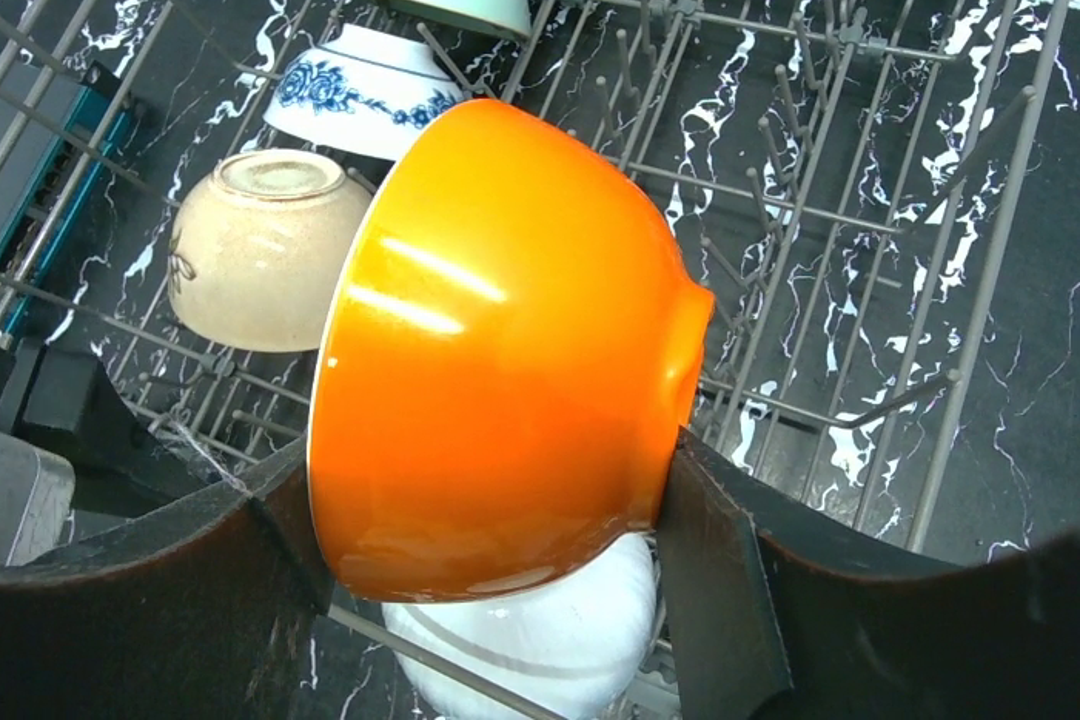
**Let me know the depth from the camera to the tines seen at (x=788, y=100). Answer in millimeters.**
About 405 millimeters

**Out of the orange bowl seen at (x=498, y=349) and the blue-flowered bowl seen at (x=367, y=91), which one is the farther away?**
The blue-flowered bowl

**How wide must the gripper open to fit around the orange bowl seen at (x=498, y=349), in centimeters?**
About 6.8 centimeters

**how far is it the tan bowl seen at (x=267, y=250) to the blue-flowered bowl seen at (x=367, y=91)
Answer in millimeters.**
About 95 millimeters

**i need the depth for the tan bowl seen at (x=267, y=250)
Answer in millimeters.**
About 296 millimeters

